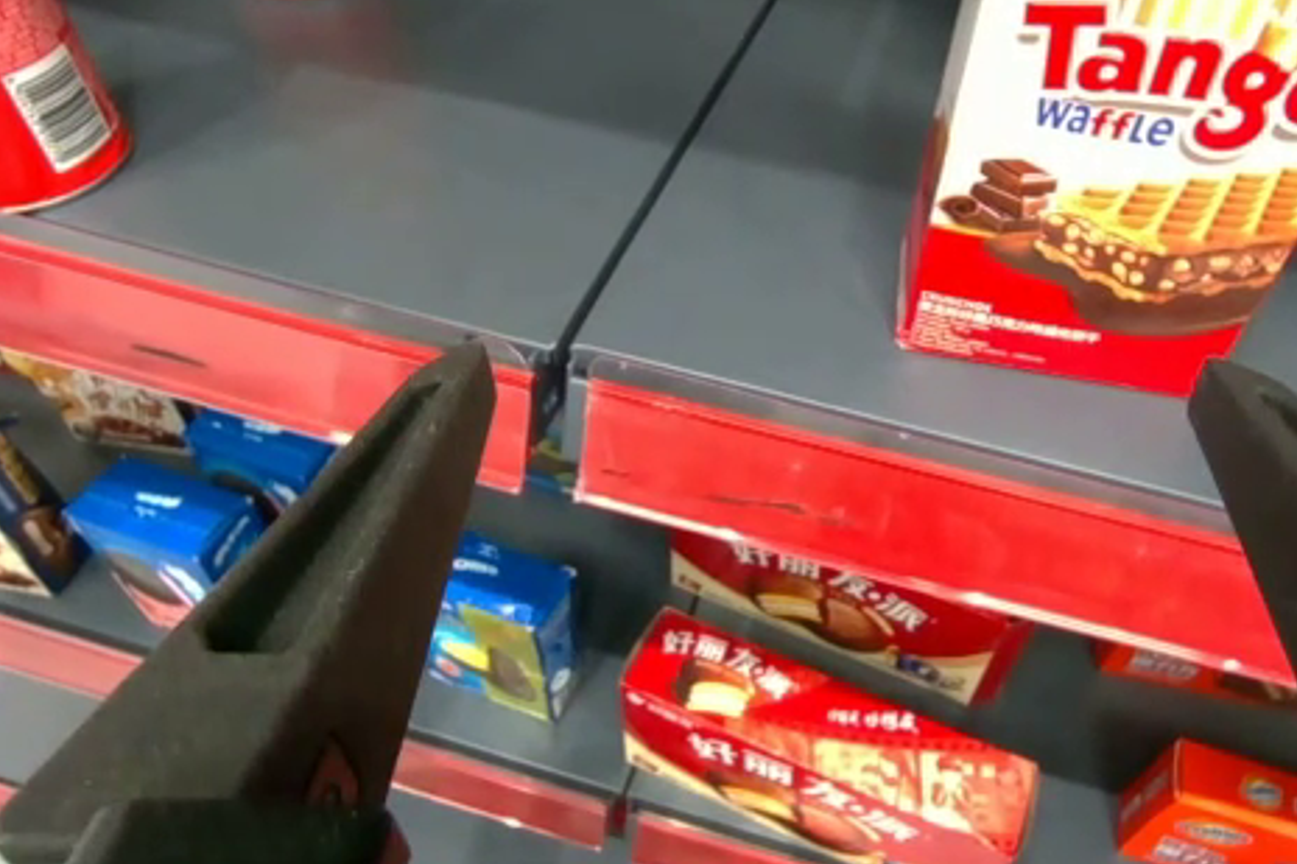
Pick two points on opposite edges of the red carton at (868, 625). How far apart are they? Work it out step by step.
Physical span ≈ 25.2 cm
Edges: (670, 570), (1010, 666)
Span in the image = √((1010 - 670)² + (666 - 570)²) = 353 px
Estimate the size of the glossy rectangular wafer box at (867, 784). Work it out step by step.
Physical span ≈ 23.7 cm
Edges: (624, 681), (1018, 848)
Span in the image = √((1018 - 624)² + (848 - 681)²) = 428 px
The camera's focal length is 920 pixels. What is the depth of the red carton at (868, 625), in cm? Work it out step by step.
Depth = focal length × physical span / span in the image = 920 × 25.2 / 353 = 65.7 cm
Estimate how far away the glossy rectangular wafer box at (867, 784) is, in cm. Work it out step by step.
Depth = focal length × physical span / span in the image = 920 × 23.7 / 428 = 50.9 cm
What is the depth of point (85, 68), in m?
0.315
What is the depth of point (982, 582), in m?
0.281
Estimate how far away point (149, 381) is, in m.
0.317
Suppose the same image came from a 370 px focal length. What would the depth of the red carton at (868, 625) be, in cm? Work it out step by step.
Depth = focal length × physical span / span in the image = 370 × 25.2 / 353 = 26.4 cm
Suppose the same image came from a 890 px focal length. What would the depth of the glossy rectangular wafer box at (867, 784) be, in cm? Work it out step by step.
Depth = focal length × physical span / span in the image = 890 × 23.7 / 428 = 49.3 cm
